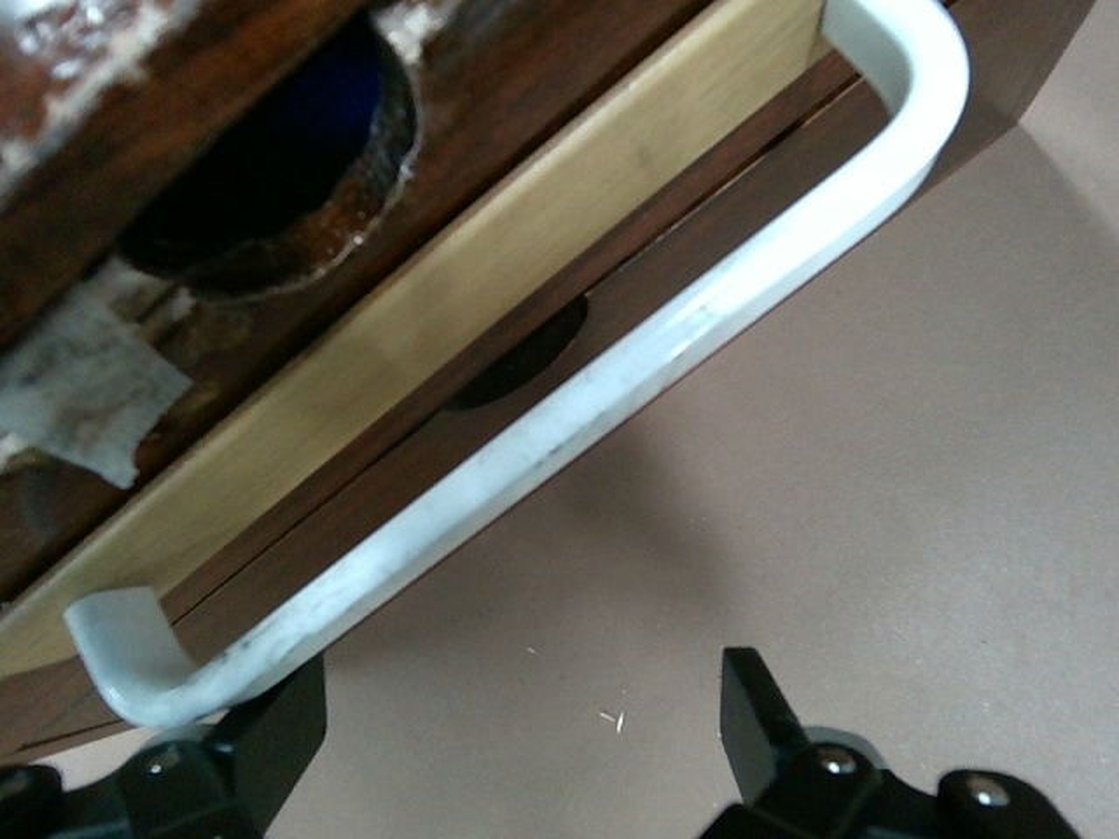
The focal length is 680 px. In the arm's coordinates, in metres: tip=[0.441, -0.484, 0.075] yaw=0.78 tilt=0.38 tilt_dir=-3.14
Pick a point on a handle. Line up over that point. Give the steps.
Handle: at (903, 42)
Spot straight below the gripper: (602, 637)
Gap right in the picture ≈ 0.081 m
Gap up in the picture ≈ 0.099 m
Picture right, in the arm's axes = (cos(yaw), sin(yaw)) = (cos(0.78), sin(0.78)) = (0.711, 0.703)
Picture up, in the arm's axes = (-sin(yaw), cos(yaw)) = (-0.703, 0.711)
Move = gap right × picture right + gap up × picture up = 0.081 × (0.711, 0.703) + 0.099 × (-0.703, 0.711) = (-0.012, 0.127) m
Target = tip + move = (0.441, -0.484) + (-0.012, 0.127) = (0.429, -0.357) m
Length of the move = √((-0.012)² + 0.127²) = 0.128 m
Lined up to begin with (within 0.02 m)? 0.128 ≥ 0.02, so no
